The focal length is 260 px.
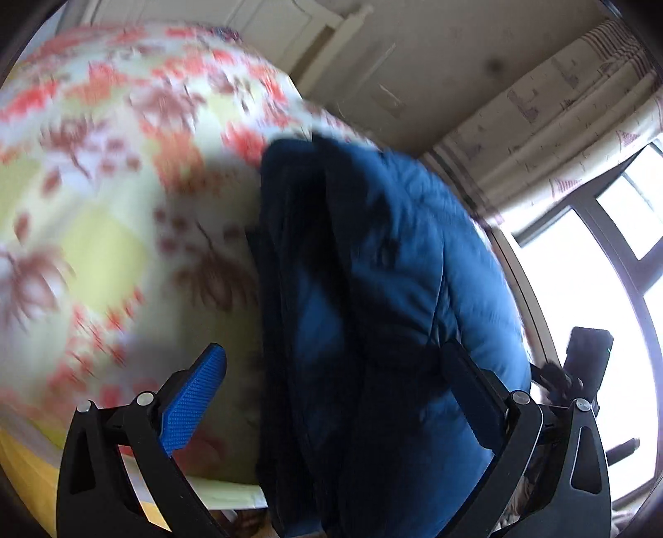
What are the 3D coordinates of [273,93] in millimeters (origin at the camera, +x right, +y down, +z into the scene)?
(-105, -312, 356)

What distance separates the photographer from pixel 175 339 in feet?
0.402

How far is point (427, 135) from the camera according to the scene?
1.191 meters

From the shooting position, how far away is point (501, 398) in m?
0.064

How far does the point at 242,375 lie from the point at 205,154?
0.612ft

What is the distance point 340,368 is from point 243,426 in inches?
2.84

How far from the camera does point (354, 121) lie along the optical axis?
1.135m

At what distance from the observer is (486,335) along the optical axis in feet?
0.345

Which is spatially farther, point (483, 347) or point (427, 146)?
point (427, 146)

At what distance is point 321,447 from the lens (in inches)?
3.67

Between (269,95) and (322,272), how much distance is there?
14.97 inches

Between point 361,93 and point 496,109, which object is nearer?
point 496,109

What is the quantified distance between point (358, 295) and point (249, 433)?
102 millimetres

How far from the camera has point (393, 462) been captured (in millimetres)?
80

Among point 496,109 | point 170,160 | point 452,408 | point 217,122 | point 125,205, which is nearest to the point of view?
point 452,408

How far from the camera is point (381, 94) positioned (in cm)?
102.0

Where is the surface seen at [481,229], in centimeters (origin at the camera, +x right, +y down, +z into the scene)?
(51.4, -15.5, 77.8)
